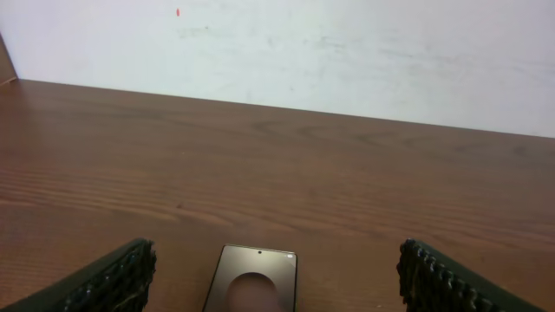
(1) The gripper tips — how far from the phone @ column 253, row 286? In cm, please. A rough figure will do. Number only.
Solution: 18
